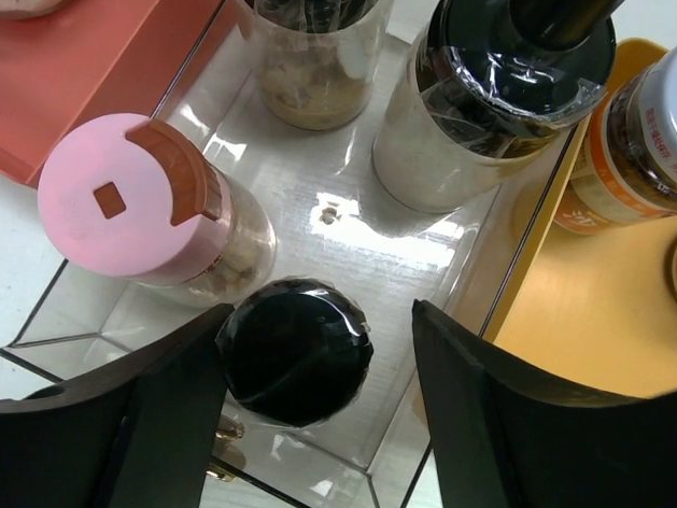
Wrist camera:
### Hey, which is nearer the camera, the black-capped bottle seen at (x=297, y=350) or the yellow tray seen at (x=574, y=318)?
the black-capped bottle

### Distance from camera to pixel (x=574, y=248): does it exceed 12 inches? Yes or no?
no

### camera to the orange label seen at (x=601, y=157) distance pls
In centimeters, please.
17.4 centimeters

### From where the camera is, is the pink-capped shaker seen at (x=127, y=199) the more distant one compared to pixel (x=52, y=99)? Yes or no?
no

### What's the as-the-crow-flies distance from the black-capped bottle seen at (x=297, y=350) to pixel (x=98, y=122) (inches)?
3.3 inches

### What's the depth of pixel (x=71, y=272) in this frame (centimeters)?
21.8 centimeters

